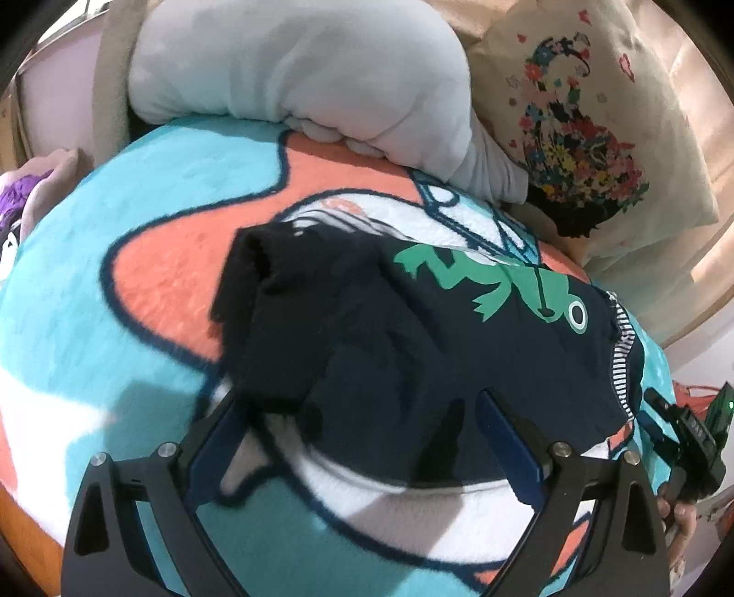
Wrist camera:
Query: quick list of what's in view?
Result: A dark garment with a green frog on it, a colorful fuzzy blanket, a pale grey pillow, a cream pillow with a floral cat design, gripper jaws, and a hand holding a black device at the right edge.
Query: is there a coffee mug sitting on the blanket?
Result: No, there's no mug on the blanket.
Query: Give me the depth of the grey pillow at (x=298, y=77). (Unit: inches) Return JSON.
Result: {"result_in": 6.3}
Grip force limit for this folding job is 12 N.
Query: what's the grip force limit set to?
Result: 12 N
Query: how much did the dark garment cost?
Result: Can't tell the garment's price from a photo.
